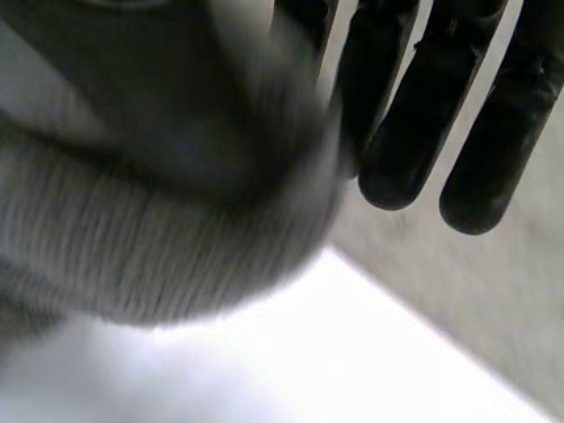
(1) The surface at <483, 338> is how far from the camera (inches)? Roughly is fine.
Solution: 22 in
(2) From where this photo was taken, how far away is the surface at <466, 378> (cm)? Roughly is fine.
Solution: 52 cm
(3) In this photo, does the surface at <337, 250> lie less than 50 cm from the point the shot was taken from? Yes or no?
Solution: no
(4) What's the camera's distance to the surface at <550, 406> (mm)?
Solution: 551 mm
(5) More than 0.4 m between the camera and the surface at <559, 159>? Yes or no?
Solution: yes
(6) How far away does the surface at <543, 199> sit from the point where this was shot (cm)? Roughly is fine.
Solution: 53 cm
